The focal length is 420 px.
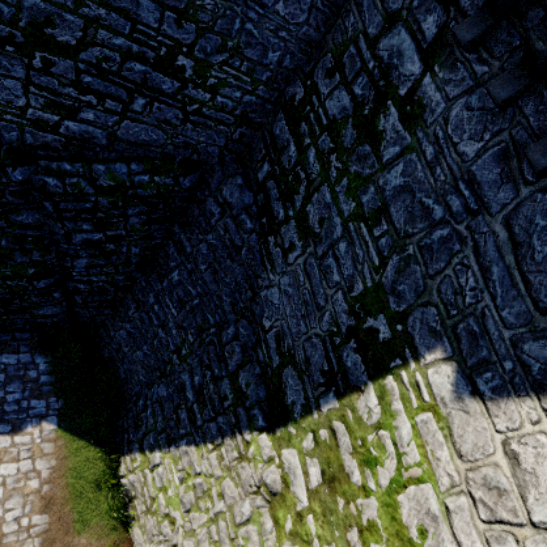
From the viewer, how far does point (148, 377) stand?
450 inches

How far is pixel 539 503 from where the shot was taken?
3.87 metres

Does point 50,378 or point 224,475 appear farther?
point 50,378

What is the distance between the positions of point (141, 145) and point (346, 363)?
616 centimetres

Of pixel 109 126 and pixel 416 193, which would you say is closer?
pixel 416 193

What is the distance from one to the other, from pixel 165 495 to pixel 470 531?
773cm

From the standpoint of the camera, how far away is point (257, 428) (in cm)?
819

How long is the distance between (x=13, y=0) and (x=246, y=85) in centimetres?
355

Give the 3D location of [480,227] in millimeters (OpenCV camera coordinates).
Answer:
(2519, -557, 4833)

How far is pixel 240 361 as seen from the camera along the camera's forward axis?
888 cm

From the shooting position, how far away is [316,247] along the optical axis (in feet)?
24.4

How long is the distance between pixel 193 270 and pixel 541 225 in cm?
781

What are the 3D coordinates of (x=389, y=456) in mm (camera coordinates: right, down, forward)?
(1658, 2606, 5582)

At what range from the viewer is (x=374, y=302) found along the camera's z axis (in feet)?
20.1

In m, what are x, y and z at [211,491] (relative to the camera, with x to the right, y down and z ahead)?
(-1.31, 4.75, 8.95)

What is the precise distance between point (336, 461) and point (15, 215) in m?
8.09

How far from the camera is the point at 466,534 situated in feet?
14.7

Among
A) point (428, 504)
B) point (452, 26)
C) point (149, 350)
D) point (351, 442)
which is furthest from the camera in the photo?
point (149, 350)

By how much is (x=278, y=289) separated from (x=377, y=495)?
4.14 m

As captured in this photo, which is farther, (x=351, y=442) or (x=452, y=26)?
(x=351, y=442)

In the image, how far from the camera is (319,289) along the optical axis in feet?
23.7

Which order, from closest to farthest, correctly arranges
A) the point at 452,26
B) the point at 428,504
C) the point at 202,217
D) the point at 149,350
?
the point at 428,504 < the point at 452,26 < the point at 202,217 < the point at 149,350

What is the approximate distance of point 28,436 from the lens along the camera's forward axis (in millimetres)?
10912
